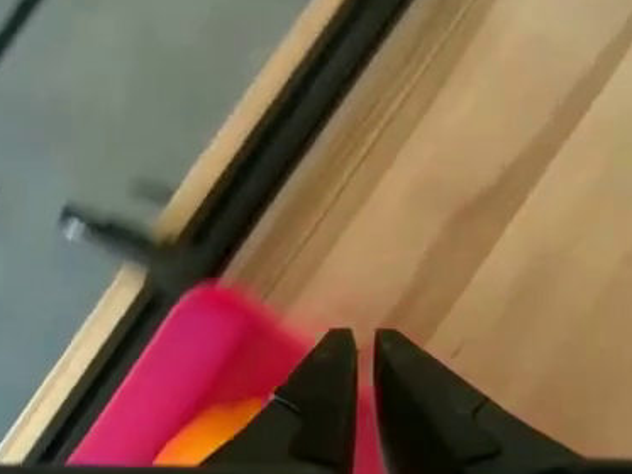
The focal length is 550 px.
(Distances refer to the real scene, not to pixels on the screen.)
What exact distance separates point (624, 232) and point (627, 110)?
51mm

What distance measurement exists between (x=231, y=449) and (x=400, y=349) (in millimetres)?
40

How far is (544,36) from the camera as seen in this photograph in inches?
9.33

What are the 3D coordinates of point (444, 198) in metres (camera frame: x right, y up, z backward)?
(0.054, 0.016, -0.232)

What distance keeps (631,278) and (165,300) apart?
0.618ft

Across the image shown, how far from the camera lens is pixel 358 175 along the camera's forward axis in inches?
9.57

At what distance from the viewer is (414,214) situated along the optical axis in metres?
0.234

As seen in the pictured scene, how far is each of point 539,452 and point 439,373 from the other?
2.4cm

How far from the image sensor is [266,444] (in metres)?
0.060

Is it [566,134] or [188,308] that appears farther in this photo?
[566,134]

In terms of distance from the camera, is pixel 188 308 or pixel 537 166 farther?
pixel 537 166

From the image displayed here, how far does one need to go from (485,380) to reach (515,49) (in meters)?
0.140

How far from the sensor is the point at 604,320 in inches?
8.14

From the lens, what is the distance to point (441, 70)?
0.802ft

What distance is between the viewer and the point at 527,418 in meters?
0.205

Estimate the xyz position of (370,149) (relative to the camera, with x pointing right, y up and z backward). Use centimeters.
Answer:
(2.4, 3.8, -24.4)

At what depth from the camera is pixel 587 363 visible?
20.5 cm

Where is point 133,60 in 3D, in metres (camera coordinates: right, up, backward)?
(-0.424, 0.409, -1.289)

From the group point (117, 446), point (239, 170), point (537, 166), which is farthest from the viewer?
point (239, 170)

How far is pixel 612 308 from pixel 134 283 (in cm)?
19.2

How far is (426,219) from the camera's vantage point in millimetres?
232

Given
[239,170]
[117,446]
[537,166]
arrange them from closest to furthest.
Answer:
[117,446] → [537,166] → [239,170]
